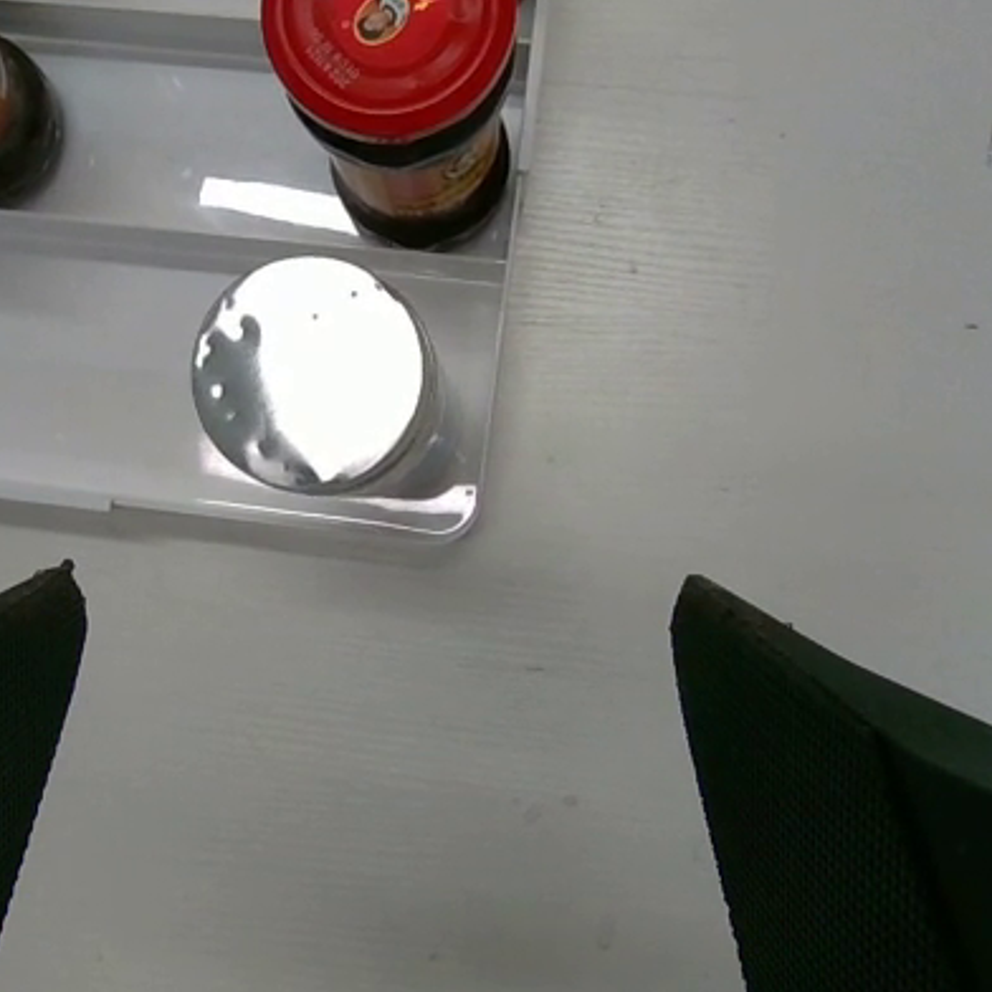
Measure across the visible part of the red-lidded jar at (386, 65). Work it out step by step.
Actual size ~ 6.1 cm
Edges: (274, 65), (509, 65)
Size in the image = 509 - 274 = 235 px
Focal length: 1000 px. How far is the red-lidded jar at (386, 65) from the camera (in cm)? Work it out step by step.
Distance = focal length * actual size / size in the image = 1000 * 6.1 / 235 = 26.0 cm
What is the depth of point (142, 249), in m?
0.395
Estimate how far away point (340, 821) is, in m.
0.389
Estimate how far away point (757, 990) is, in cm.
11.3
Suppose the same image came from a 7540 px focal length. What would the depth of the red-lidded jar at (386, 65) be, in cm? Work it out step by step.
Distance = focal length * actual size / size in the image = 7540 * 6.1 / 235 = 195.7 cm
